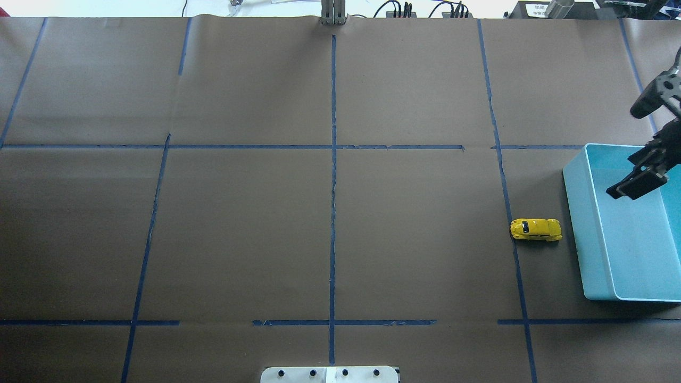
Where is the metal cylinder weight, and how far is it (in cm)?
(555, 9), 107.9 cm
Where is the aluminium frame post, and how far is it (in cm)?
(333, 11), 99.0 cm
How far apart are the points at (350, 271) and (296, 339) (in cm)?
17.4
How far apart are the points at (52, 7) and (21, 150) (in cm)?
58.7
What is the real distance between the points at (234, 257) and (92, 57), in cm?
68.0
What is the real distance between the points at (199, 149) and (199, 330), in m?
0.411
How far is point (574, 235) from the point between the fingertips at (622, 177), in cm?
20.8
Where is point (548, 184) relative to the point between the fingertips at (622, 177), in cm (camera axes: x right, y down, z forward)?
-0.8, 0.8, 21.6
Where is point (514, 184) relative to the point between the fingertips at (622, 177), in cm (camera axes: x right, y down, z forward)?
-8.9, 0.9, 21.2
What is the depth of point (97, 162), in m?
0.880
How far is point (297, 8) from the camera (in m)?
1.195
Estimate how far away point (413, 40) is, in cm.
101.9
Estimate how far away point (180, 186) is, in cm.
85.7
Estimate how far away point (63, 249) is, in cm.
80.1
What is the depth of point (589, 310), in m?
0.770
